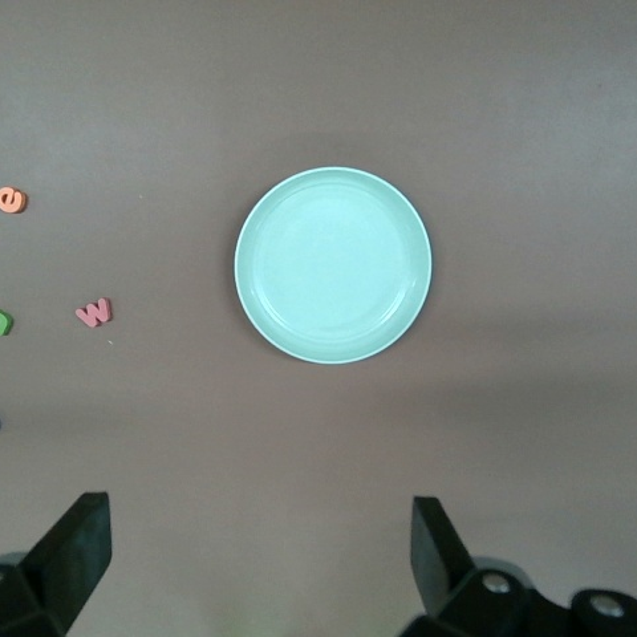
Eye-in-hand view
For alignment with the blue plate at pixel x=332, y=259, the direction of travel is right.
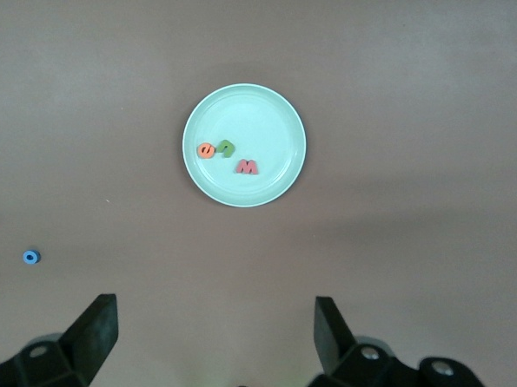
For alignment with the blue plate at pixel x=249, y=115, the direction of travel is right.
